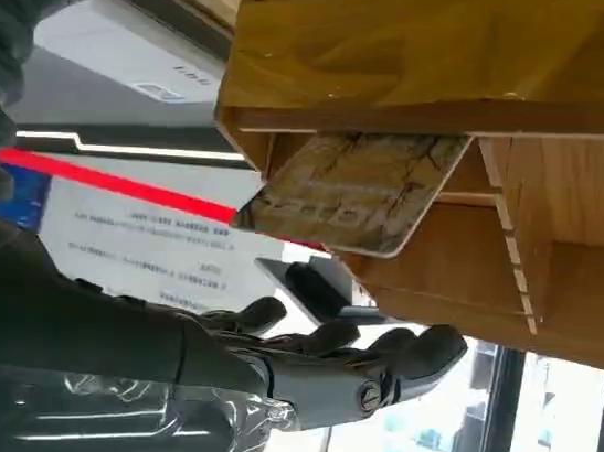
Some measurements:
Who's closer to the camera, point (x=593, y=92) or point (x=565, y=152)?
=> Point (x=593, y=92)
Work out how far point (x=211, y=235) is from the camera's viewpoint. (in cm) Roughly is fine.
=> 366 centimetres
Determine whether point (x=353, y=302) is positioned at a distance of less than 60 centimetres from the camera. Return a boolean.
=> False
What depth would a depth sensor at the camera report for point (x=573, y=219)? (in cm) Roughly is fine.
=> 22 centimetres
